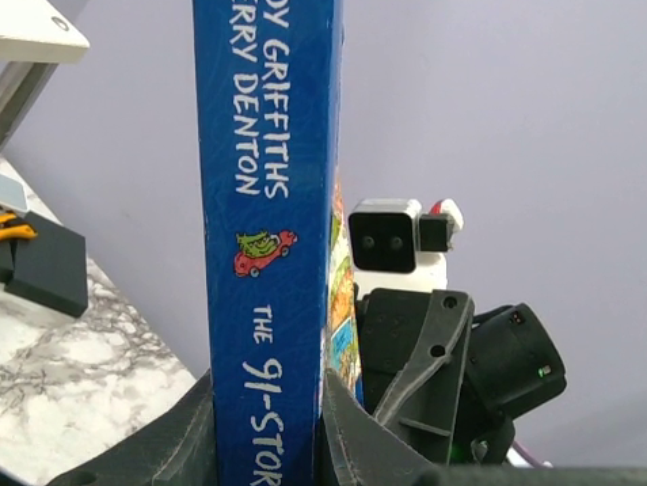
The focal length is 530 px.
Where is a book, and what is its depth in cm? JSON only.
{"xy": [267, 34], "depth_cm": 8.8}
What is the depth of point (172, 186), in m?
0.80
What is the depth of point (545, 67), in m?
0.62
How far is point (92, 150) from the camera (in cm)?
82.7
